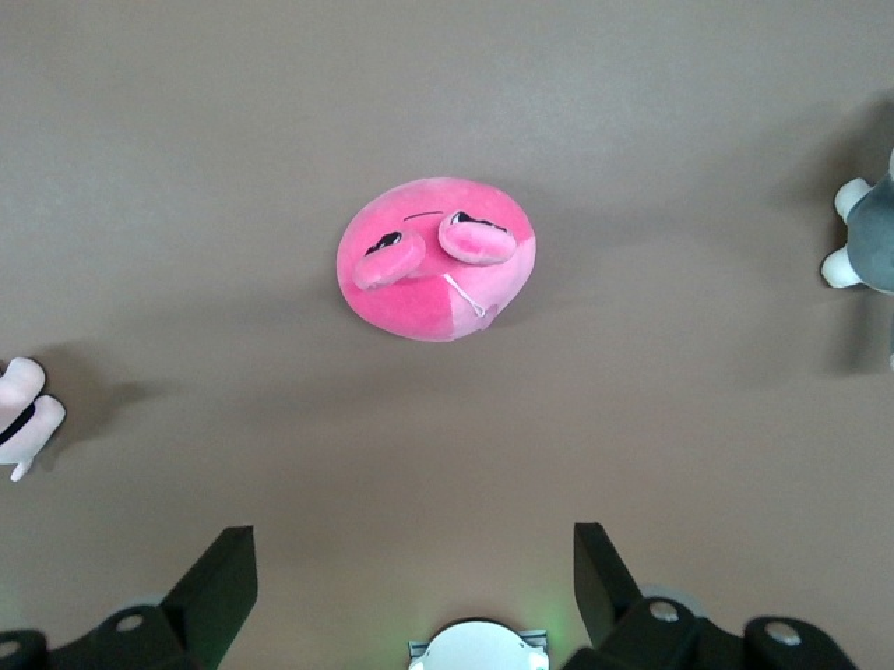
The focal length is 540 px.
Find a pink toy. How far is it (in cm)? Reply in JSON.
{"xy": [436, 257], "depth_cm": 44.0}
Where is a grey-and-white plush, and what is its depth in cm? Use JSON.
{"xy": [873, 237], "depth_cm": 50.0}
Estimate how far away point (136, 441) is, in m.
0.66
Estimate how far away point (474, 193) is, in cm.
48.9
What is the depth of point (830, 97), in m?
0.53
